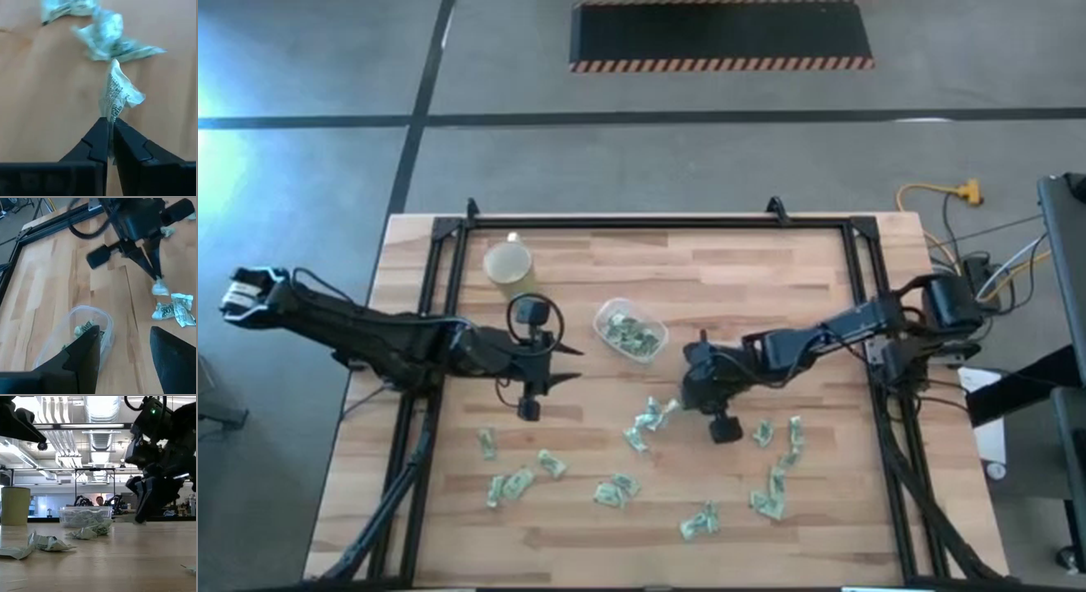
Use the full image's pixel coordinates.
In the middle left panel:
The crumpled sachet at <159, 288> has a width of 1in.
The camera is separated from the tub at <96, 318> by 14in.
